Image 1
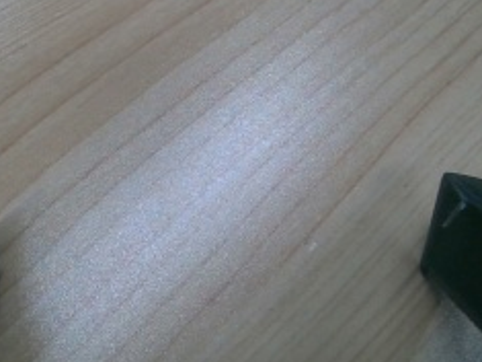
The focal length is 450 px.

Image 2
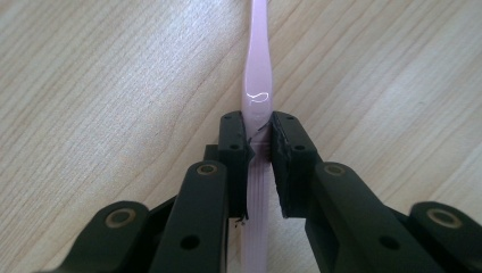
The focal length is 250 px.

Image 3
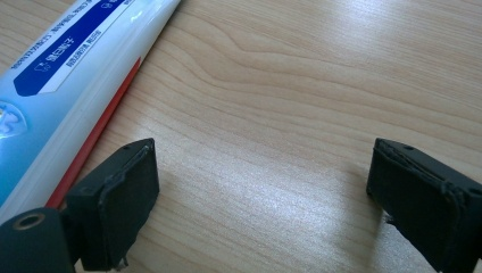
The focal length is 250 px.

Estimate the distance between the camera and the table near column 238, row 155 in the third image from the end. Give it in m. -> 0.110
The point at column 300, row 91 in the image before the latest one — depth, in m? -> 0.127
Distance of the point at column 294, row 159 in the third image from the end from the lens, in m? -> 0.112
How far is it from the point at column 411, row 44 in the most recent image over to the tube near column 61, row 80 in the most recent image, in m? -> 0.174
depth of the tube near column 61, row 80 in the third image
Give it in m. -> 0.092
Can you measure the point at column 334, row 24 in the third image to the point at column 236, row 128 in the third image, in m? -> 0.092
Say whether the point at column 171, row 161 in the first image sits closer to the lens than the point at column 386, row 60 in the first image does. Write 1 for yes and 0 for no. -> 1
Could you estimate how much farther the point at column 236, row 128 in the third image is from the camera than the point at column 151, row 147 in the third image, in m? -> 0.032
